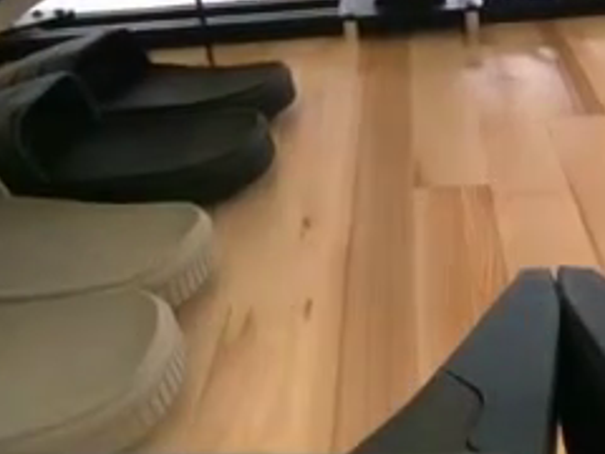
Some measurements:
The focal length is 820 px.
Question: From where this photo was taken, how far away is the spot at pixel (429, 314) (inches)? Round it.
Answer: about 15 inches

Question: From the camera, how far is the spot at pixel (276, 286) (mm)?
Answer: about 412 millimeters

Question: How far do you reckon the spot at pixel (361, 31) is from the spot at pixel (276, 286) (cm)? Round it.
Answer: about 38 centimeters

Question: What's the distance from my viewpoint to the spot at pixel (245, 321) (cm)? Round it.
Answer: about 39 centimeters

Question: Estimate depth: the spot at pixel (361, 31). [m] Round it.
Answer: about 0.73 meters

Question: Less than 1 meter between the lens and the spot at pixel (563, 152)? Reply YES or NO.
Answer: YES

